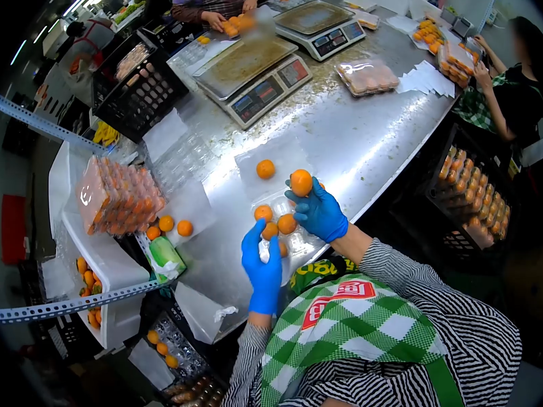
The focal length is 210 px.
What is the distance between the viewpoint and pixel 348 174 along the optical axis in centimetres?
59.0

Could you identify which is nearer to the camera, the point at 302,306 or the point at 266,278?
the point at 302,306

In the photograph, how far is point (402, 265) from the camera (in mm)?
316

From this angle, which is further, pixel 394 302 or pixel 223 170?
pixel 223 170

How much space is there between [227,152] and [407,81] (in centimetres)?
76.3

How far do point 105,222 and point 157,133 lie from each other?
45.1cm

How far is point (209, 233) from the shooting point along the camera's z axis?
0.64 metres

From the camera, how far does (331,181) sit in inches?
23.21

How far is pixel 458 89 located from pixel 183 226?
4.294 ft

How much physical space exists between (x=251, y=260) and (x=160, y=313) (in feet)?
1.57

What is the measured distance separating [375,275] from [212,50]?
111.5cm

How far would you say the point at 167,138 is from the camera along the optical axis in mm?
742

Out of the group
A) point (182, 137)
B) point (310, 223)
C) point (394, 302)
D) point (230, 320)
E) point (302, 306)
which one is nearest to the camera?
point (394, 302)

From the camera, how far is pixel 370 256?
1.133ft

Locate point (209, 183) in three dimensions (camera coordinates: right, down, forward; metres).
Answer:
(-0.206, -0.066, 0.668)

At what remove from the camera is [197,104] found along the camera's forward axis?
2.463ft

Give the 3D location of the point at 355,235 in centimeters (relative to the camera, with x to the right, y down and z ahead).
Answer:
(15.8, 6.1, 36.8)

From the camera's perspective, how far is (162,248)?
58.9 cm

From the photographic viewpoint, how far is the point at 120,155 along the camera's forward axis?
774mm

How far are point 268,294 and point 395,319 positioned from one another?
9.39 inches

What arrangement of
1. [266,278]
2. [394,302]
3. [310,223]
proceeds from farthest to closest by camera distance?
[310,223], [266,278], [394,302]

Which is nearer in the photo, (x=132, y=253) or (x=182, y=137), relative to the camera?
(x=132, y=253)

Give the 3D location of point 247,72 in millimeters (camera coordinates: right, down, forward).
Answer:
(-92, -446, 609)
